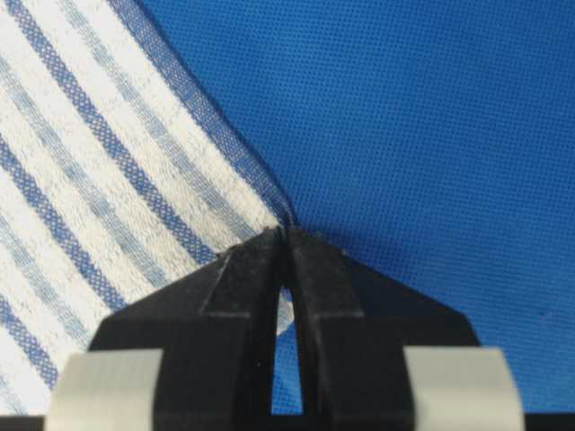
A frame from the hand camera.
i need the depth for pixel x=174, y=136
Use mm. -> About 146 mm
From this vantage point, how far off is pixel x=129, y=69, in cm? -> About 15 cm
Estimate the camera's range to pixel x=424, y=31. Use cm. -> About 14 cm
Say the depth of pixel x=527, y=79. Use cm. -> About 14 cm
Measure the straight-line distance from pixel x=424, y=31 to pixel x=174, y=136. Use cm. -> About 7 cm
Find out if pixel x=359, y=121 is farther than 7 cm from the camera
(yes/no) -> Yes
